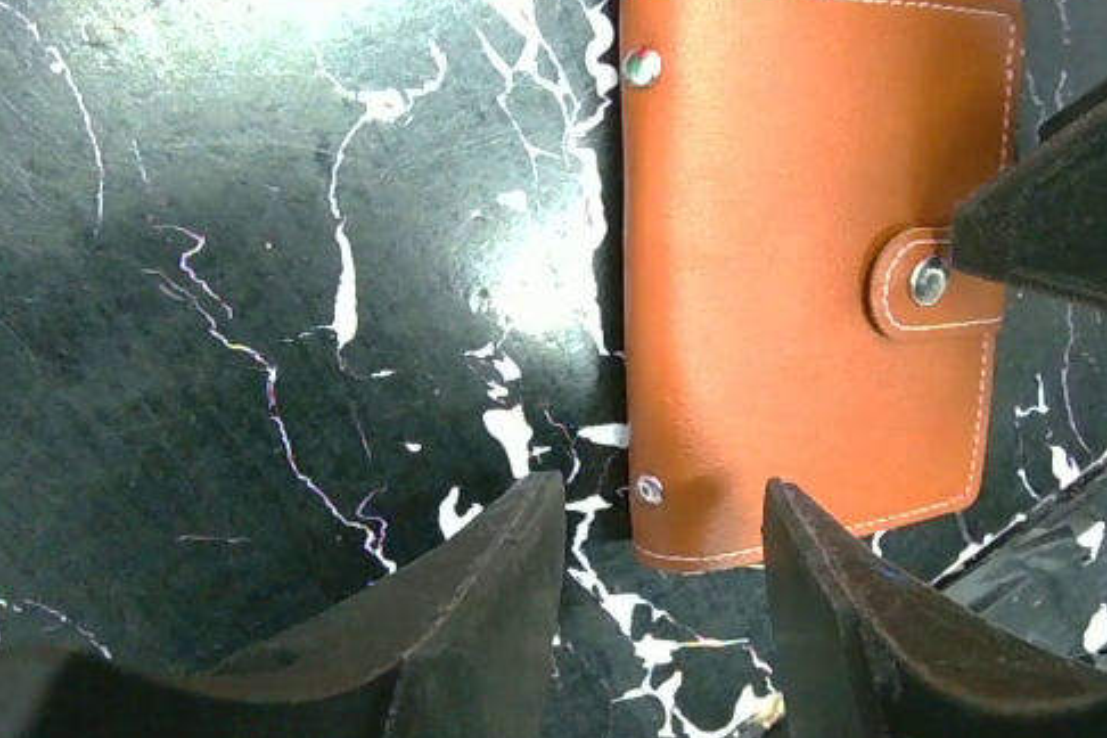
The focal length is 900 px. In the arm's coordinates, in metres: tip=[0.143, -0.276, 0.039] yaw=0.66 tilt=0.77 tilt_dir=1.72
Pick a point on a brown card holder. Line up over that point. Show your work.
Brown card holder: at (812, 117)
Going straight down, the gripper lands at: (626, 477)
Gap right in the picture ≈ 0.031 m
Gap up in the picture ≈ 0.062 m
Picture right, in the arm's axes = (cos(yaw), sin(yaw)) = (cos(0.66), sin(0.66)) = (0.790, 0.613)
Picture up, in the arm's axes = (-sin(yaw), cos(yaw)) = (-0.613, 0.790)
Move = gap right · picture right + gap up · picture up = 0.031 · (0.790, 0.613) + 0.062 · (-0.613, 0.790) = (-0.014, 0.068) m
New position = tip + move = (0.143, -0.276) + (-0.014, 0.068) = (0.129, -0.208) m
Distance to move = √((-0.014)² + 0.068²) = 0.069 m
Already lined up (within 0.02 m)? 0.069 ≥ 0.02, so no
